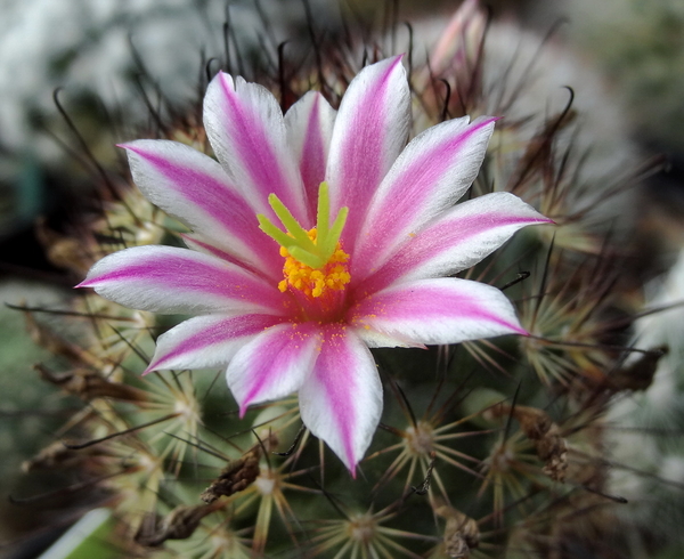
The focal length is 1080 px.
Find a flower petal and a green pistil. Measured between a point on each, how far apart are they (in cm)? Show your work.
Flower petal: pixel (180, 283), depth ≈ 8.6 cm
Green pistil: pixel (301, 235), depth ≈ 8.6 cm
Offset across the image ≈ 1.0 cm
Depth offset = 8.6 - 8.6 = 0.0 cm
Distance = √(offset across the image² + depth offset²) = √(1.0² + 0.0²) = 1.0 cm
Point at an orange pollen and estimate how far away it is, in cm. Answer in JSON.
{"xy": [316, 275], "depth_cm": 8.8}
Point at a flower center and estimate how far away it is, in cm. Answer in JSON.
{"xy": [310, 250], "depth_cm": 8.7}
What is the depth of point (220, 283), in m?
0.088
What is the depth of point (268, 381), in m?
0.080
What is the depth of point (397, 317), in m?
0.085
